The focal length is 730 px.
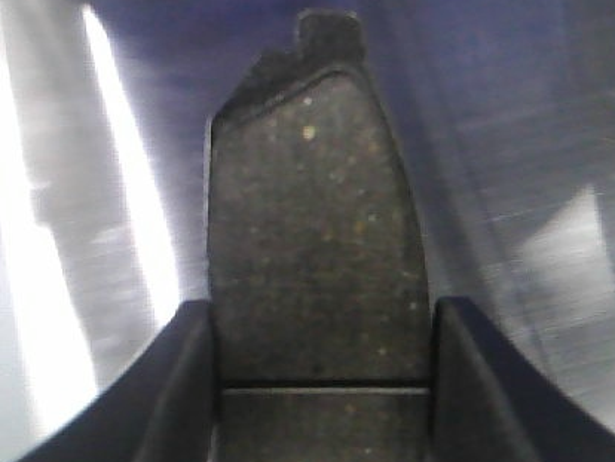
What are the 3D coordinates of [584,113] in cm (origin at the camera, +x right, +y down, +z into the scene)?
(13.4, -5.7, 35.0)

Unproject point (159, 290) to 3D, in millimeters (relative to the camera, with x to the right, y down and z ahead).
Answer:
(-67, 27, 341)

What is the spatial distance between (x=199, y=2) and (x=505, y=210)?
190mm

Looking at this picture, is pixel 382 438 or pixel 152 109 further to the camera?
pixel 152 109

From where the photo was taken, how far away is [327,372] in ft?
0.390

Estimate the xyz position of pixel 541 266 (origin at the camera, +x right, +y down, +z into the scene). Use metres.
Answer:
(0.105, 0.016, 0.332)

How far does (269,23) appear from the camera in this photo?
1.224 ft

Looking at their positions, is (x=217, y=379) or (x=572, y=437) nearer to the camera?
(x=572, y=437)

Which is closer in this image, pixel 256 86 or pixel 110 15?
pixel 256 86

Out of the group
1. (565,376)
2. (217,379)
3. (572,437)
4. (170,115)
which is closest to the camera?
(572,437)

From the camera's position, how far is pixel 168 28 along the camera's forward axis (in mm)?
376

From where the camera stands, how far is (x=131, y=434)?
8.1cm

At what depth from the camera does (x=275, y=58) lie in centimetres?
12.7

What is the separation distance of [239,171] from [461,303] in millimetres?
41

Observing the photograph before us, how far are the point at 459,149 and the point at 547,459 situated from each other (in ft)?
0.930

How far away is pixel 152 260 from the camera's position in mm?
344

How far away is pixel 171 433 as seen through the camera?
8.5cm

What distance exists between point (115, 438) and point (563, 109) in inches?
12.53

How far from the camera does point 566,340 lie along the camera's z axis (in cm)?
32.2

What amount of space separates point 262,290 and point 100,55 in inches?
11.44

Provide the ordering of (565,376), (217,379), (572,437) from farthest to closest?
1. (565,376)
2. (217,379)
3. (572,437)

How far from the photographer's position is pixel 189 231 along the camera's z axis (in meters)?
0.344
